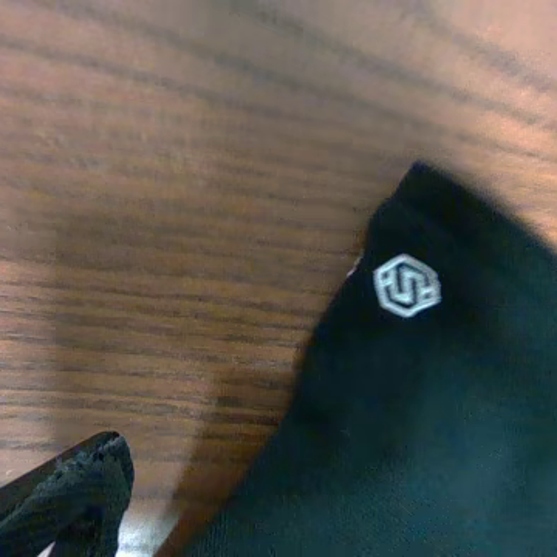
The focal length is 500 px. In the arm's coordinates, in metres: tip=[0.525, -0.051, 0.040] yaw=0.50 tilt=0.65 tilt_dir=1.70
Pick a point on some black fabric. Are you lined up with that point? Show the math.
Black fabric: pixel (454, 396)
Going straight down, the gripper lands at: (304, 421)
Gap right in the picture ≈ 0.045 m
Gap up in the picture ≈ 0.006 m
Picture right, in the arm's axes = (cos(yaw), sin(yaw)) = (cos(0.50), sin(0.50)) = (0.878, 0.479)
Picture up, in the arm's axes = (-sin(yaw), cos(yaw)) = (-0.479, 0.878)
Move = gap right × picture right + gap up × picture up = 0.045 × (0.878, 0.479) + 0.006 × (-0.479, 0.878) = (0.037, 0.027) m
Goal = tip + move = (0.525, -0.051) + (0.037, 0.027) = (0.562, -0.024) m
Distance to move = √(0.037² + 0.027²) = 0.046 m
Lined up (within 0.02 m)? 0.046 ≥ 0.02, so no
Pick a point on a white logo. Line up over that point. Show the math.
White logo: pixel (406, 279)
Going straight down, the gripper lands at: (304, 421)
Gap right in the picture ≈ 0.030 m
Gap up in the picture ≈ 0.042 m
Picture right, in the arm's axes = (cos(yaw), sin(yaw)) = (cos(0.50), sin(0.50)) = (0.878, 0.479)
Picture up, in the arm's axes = (-sin(yaw), cos(yaw)) = (-0.479, 0.878)
Move = gap right × picture right + gap up × picture up = 0.030 × (0.878, 0.479) + 0.042 × (-0.479, 0.878) = (0.006, 0.051) m
Goal = tip + move = (0.525, -0.051) + (0.006, 0.051) = (0.531, 0.000) m
Distance to move = √(0.006² + 0.051²) = 0.051 m
Lined up before the move (within 0.02 m)? 0.051 ≥ 0.02, so no
